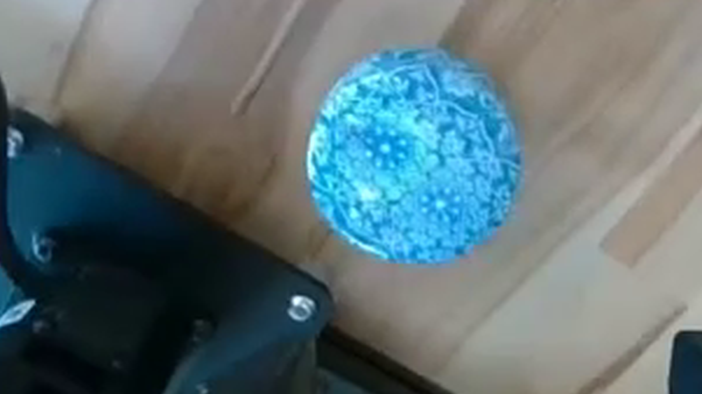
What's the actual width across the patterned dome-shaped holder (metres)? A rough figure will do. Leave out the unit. 0.06
